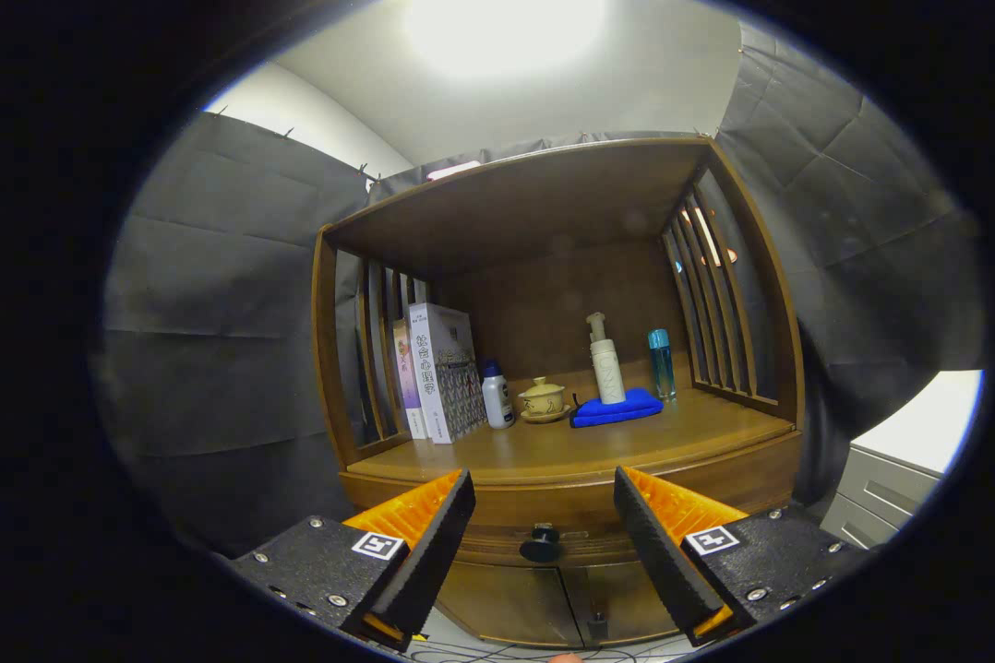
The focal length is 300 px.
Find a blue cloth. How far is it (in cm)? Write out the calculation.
Pixel: (639, 407)
Edges: (572, 415), (657, 399)
Apparent span = sqrt((657 - 572)**2 + (415 - 399)**2) = 86 px
True span ~ 13.1 cm
Distance from the camera = focal length * true span / apparent span = 300 * 13.1 / 86 = 45.7 cm
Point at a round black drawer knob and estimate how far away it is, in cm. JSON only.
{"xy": [541, 550], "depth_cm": 21.3}
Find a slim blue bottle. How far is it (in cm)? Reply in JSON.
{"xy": [660, 339], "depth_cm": 47.7}
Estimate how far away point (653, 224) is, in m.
0.50
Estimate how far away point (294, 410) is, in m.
0.66
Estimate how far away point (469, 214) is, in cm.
38.6
